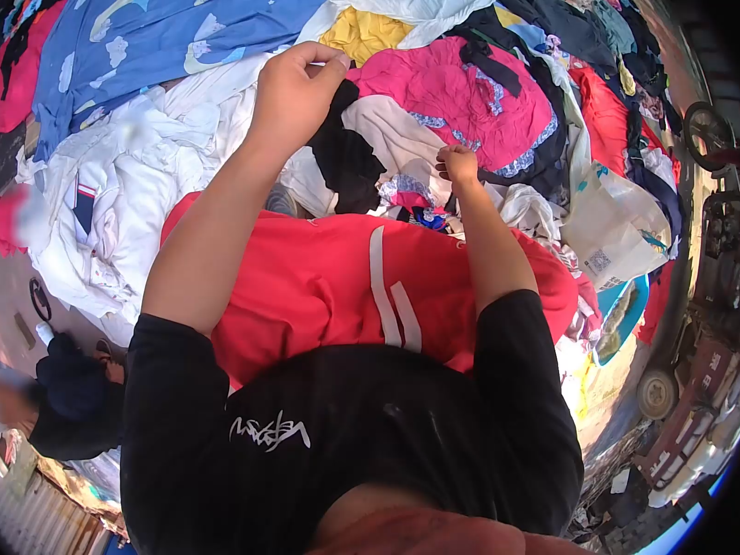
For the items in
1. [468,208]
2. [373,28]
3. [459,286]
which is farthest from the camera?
[373,28]

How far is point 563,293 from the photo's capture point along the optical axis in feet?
1.312

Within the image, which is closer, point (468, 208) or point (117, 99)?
point (468, 208)

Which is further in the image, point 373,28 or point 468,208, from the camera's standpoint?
point 373,28

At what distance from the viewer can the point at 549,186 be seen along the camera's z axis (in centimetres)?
73.1

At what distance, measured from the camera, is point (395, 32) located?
0.578m

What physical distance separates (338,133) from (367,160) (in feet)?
0.338

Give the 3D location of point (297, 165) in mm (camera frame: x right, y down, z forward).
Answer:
(-195, -310, 720)

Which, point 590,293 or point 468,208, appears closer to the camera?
point 468,208

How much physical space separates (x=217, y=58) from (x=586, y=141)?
1242 mm

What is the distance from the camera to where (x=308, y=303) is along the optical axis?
0.426m

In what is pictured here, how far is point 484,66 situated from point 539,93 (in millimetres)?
188

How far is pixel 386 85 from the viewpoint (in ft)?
2.065

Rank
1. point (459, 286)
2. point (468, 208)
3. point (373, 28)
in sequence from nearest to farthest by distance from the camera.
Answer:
point (468, 208)
point (459, 286)
point (373, 28)

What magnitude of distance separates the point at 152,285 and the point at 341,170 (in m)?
0.584

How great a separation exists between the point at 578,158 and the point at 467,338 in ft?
2.581

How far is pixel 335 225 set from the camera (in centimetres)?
53.5

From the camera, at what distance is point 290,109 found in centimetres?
20.6

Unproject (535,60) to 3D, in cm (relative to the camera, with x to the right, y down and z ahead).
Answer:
(57.8, -69.4, 60.8)

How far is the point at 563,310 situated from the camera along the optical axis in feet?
1.304

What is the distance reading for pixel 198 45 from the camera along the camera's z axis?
510mm

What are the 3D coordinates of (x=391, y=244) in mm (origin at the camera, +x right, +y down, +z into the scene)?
(47, -72, 622)

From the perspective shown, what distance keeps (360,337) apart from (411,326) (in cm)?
9.1
